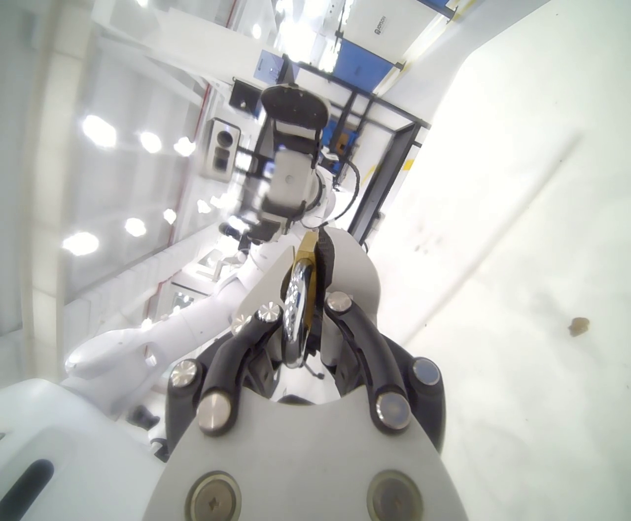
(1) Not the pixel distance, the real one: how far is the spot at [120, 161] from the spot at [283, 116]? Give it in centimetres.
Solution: 465.6
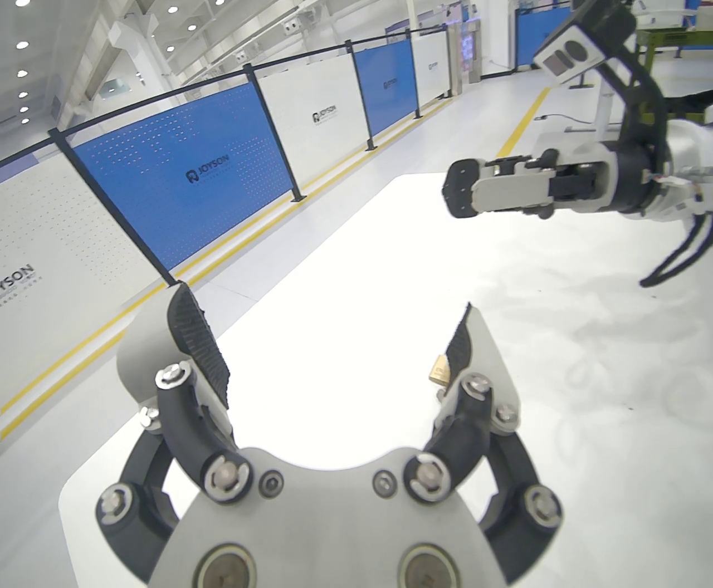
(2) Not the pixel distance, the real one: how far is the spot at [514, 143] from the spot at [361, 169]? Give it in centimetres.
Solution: 146.7
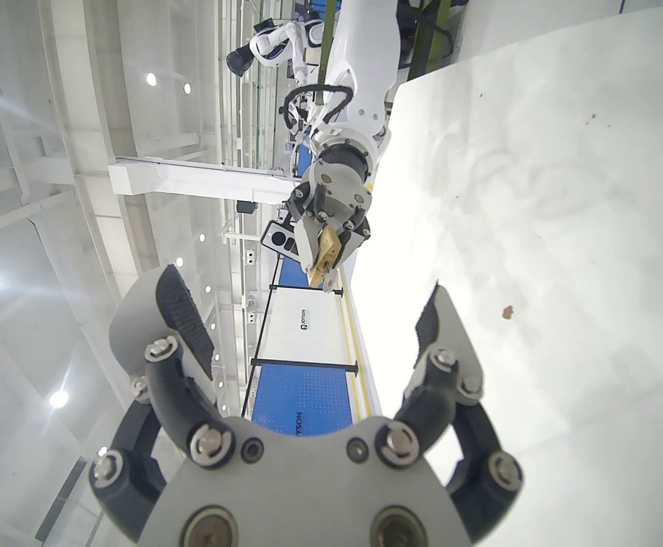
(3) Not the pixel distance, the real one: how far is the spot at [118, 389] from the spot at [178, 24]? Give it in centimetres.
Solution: 624.6
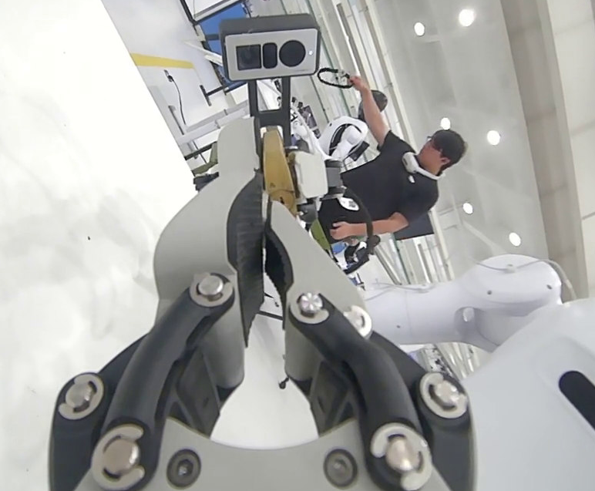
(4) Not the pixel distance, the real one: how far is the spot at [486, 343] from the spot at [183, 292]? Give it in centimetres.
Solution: 55.0
